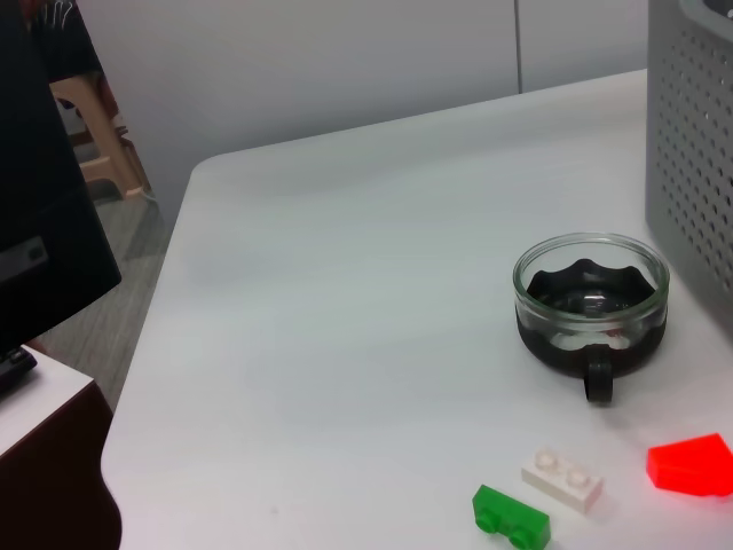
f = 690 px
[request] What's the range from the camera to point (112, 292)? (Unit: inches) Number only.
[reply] 78.3
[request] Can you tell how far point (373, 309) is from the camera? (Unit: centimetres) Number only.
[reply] 43.8
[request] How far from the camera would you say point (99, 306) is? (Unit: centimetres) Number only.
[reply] 194.9
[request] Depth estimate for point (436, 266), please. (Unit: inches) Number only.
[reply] 18.3
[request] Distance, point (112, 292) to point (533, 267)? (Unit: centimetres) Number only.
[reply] 181.3
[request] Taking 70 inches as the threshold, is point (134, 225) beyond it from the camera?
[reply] yes
